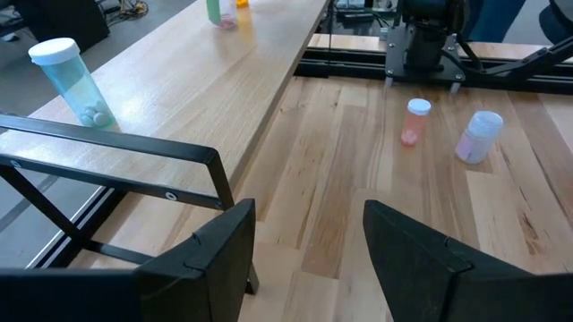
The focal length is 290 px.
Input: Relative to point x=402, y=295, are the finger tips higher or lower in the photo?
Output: In the photo, the finger tips appear higher than point x=402, y=295.
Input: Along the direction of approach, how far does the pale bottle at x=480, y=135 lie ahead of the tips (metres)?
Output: Roughly 0.231 metres.
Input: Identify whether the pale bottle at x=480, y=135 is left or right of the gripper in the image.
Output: Easy: right.
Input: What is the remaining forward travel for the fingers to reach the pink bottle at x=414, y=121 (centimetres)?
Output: Estimated 26.8 centimetres.
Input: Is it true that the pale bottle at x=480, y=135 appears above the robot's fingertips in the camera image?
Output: Yep.
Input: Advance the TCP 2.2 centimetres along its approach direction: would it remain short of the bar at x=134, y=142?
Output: Yep.
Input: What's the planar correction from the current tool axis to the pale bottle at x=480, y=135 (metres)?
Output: It's 0.213 metres right and 0.028 metres down in the gripper's frame.
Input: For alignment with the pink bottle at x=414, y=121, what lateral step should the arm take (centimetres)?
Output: Maybe 14.8 centimetres right.
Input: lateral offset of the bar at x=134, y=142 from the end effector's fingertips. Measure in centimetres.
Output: That's 9.1 centimetres left.
